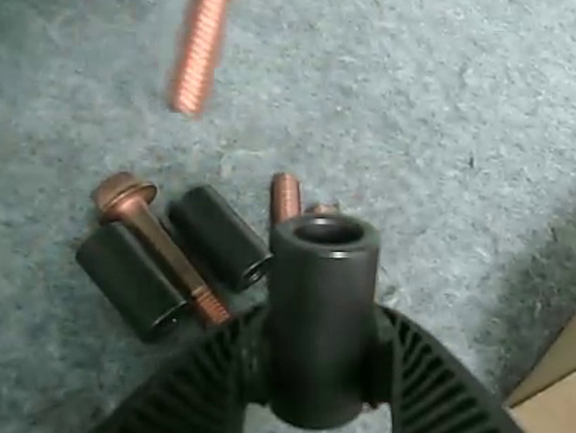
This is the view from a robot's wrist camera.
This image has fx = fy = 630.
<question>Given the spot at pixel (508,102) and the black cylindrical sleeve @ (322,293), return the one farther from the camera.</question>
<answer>The spot at pixel (508,102) lies farther out.</answer>
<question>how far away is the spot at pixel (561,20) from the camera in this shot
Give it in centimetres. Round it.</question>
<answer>36 cm.</answer>
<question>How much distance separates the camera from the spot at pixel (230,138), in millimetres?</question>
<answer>Maybe 237 mm.</answer>
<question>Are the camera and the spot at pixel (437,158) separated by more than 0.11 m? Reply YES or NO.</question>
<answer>YES</answer>
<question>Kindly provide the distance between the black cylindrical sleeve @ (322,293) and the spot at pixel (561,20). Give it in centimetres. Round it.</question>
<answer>Approximately 32 cm.</answer>
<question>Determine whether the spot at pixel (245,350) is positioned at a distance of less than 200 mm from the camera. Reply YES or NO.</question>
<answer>YES</answer>
